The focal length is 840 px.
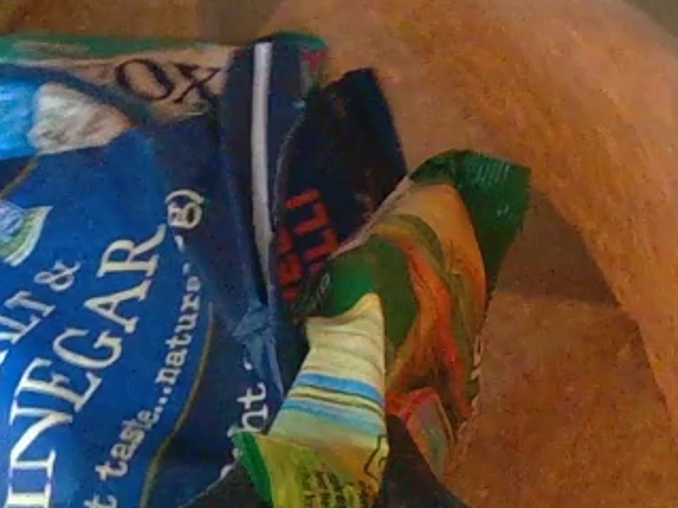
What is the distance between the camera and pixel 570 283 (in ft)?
0.975

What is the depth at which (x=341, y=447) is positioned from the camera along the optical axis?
11.1cm

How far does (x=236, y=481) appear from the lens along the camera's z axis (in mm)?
105

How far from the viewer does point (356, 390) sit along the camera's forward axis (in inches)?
4.79

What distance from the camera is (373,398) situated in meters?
0.121
